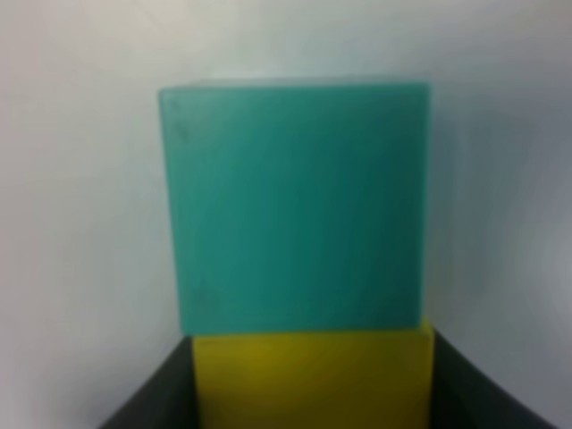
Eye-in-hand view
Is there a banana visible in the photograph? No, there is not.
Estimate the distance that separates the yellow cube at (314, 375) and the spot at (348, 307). About 14 millimeters
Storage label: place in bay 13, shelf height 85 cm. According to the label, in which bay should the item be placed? The item should be placed in bay 13.
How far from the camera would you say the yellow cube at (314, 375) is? About 97 millimeters
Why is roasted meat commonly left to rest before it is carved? Resting helps the meat retain its juices when it is carved.
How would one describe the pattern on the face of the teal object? Plain, almost uniform colour
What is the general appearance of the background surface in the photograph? A pale, greyish-white surface
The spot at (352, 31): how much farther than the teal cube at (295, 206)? About 25 millimeters
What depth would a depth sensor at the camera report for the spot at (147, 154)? About 115 millimeters
